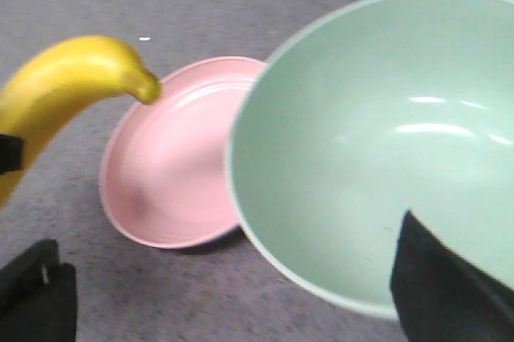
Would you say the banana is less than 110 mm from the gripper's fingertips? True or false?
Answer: False.
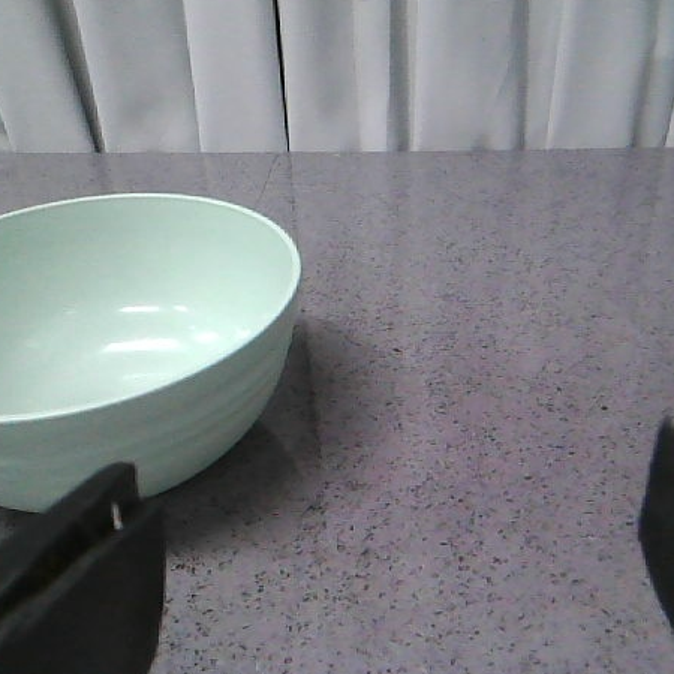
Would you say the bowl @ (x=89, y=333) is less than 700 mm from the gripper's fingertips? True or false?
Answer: True.
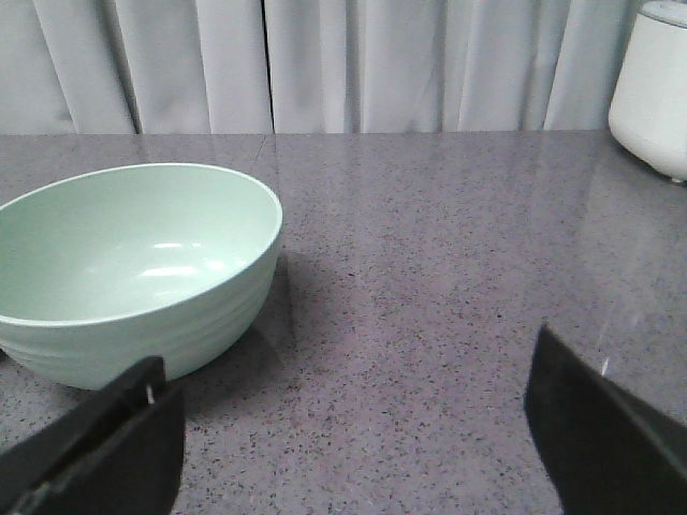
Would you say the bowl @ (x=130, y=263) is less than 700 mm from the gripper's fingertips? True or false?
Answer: True.
